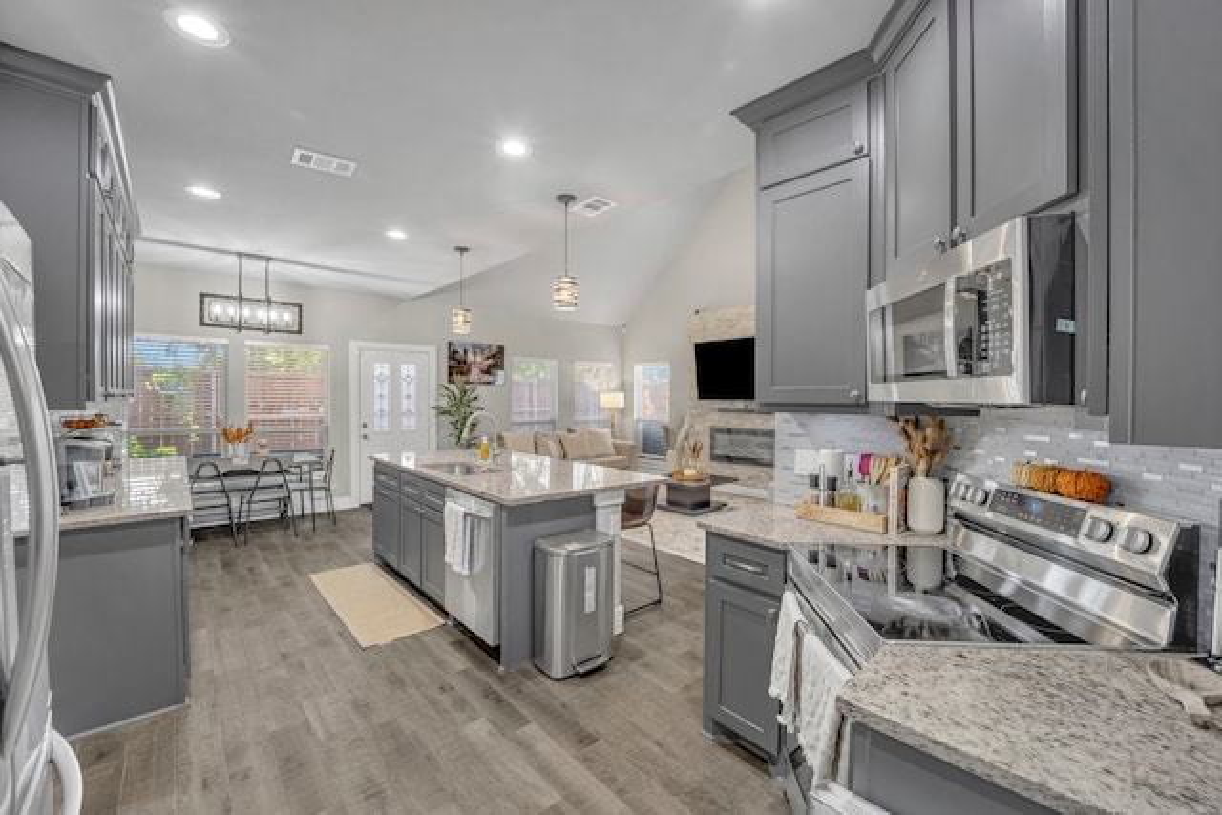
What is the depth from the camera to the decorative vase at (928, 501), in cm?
197.6
